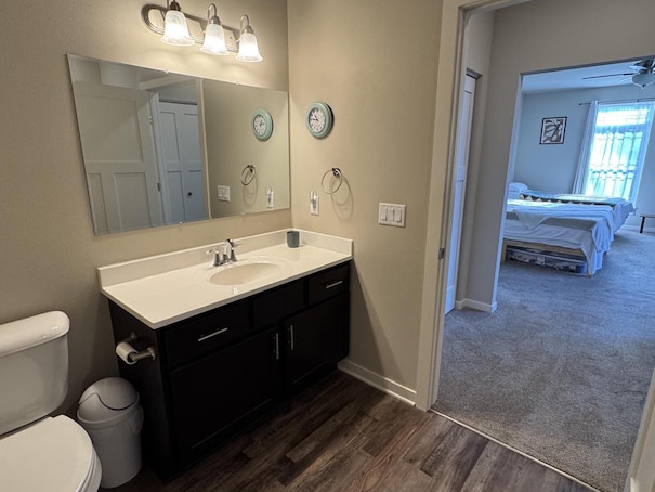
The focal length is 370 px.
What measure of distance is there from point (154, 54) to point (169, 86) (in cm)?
14

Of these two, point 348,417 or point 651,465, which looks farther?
point 348,417

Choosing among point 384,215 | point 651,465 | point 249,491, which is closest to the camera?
point 651,465

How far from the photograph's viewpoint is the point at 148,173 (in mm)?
1786

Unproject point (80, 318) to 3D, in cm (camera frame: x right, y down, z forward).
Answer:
(-110, 32, 163)

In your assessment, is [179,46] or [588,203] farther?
[588,203]

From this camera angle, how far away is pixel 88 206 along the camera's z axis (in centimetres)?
159

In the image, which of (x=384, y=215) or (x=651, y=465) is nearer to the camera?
(x=651, y=465)

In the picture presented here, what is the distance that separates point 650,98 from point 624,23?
5.15 meters

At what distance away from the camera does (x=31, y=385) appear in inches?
52.1

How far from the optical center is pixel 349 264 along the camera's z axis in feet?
7.25

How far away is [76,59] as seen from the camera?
4.84 ft

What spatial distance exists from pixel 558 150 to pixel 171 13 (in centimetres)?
745

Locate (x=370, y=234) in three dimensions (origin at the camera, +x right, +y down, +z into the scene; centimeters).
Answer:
(25, -7, 209)

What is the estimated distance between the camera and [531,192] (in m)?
6.41

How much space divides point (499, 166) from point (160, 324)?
2811mm

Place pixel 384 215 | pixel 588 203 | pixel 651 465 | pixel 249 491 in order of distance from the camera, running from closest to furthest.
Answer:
pixel 651 465 → pixel 249 491 → pixel 384 215 → pixel 588 203

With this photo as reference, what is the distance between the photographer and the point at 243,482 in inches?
63.4

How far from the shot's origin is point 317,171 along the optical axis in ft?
7.41

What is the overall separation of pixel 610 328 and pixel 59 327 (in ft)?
12.3

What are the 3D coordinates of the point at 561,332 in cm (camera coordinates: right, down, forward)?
(190, 70, 297)

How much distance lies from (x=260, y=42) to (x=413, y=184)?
3.97 feet

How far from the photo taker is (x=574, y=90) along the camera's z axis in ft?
21.7
